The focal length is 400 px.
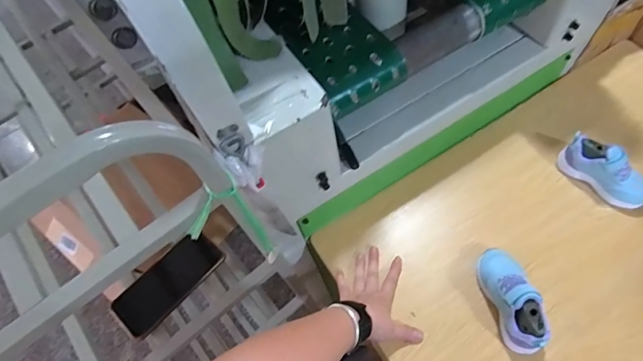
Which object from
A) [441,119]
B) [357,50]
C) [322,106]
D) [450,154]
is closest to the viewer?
[322,106]

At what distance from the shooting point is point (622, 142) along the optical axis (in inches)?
28.64

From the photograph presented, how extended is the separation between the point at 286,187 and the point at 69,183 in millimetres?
301

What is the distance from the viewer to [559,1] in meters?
0.619

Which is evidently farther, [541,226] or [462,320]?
[541,226]

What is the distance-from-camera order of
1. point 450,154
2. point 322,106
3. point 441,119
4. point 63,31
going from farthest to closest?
point 63,31
point 450,154
point 441,119
point 322,106

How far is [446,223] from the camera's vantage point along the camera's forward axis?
686mm

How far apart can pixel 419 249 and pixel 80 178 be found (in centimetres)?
52.5

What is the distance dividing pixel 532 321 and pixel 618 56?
25.77 inches

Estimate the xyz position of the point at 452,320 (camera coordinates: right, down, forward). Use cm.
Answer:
(20.8, 22.3, 60.8)

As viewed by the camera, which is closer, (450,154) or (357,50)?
(357,50)

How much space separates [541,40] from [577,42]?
113 mm

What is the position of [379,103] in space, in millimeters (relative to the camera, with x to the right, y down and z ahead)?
(98, -128, 669)

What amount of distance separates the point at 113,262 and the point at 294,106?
0.244m

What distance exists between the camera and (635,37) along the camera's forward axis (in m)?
0.831

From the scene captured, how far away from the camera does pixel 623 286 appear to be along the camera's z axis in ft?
1.967

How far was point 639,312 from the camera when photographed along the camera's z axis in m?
0.575

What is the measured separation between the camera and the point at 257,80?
497 millimetres

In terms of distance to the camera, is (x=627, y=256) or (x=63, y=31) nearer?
(x=627, y=256)

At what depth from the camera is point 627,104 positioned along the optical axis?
2.514ft

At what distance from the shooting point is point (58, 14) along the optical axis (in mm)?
1324

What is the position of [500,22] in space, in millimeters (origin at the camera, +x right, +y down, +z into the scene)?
(280, -247, 615)

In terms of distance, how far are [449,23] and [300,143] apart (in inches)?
11.53
